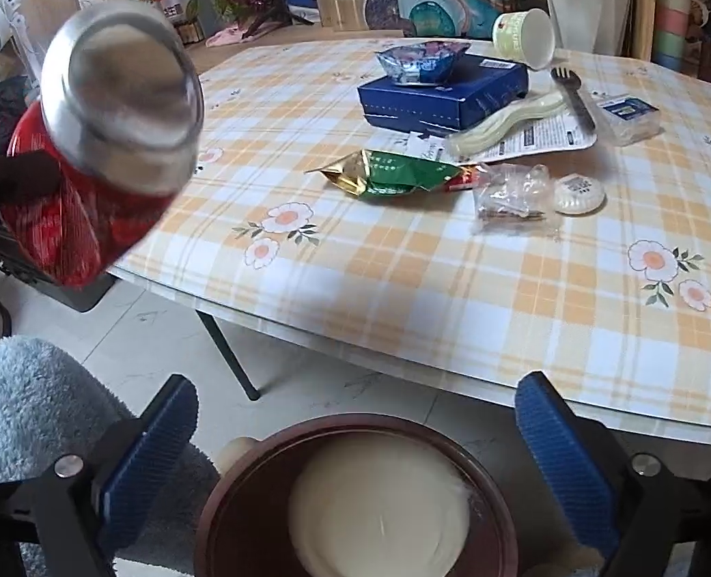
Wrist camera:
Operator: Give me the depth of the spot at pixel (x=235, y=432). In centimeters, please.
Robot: The spot at pixel (x=235, y=432) sits about 73.6 centimeters away.
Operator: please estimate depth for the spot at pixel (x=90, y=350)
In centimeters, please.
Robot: 92.6 centimeters or so.
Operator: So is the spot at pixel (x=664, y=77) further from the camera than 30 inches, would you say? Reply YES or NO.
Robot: NO
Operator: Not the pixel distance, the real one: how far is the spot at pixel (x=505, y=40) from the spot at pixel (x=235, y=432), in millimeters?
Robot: 778 millimeters
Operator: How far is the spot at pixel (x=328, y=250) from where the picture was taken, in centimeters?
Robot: Close to 28.3 centimeters.
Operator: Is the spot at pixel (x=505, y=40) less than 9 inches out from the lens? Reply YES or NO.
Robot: NO
